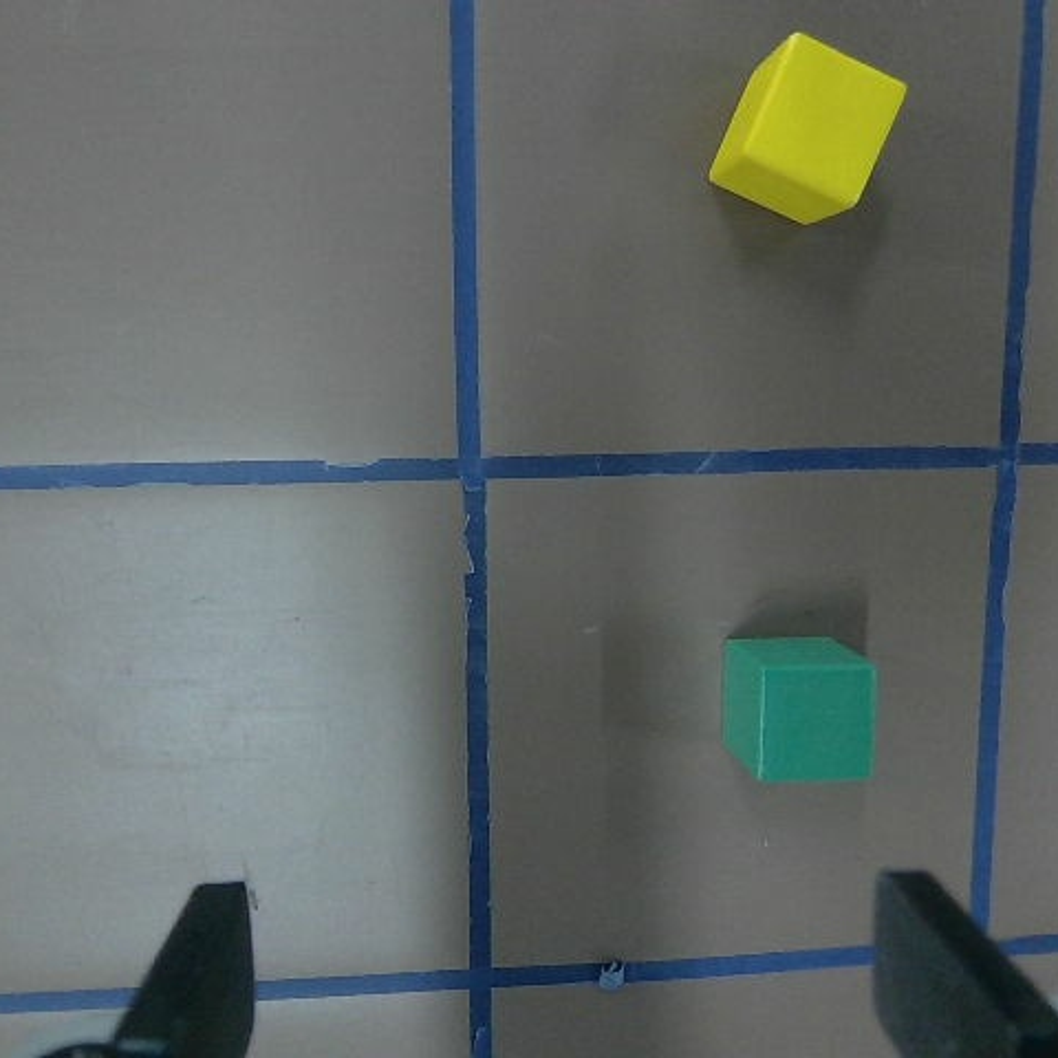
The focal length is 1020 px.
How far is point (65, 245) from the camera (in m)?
0.419
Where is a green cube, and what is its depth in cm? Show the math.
Position in the image: (801, 695)
Endpoints: (724, 709), (873, 709)
Size in pixels = 873 - 724 = 149 px
True size ≈ 6.3 cm
Distance = focal length * true size / size in pixels = 1020 * 6.3 / 149 = 43.1 cm
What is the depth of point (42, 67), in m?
0.409
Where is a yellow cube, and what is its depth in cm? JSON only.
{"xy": [814, 115], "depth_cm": 38.5}
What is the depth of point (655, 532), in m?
0.454
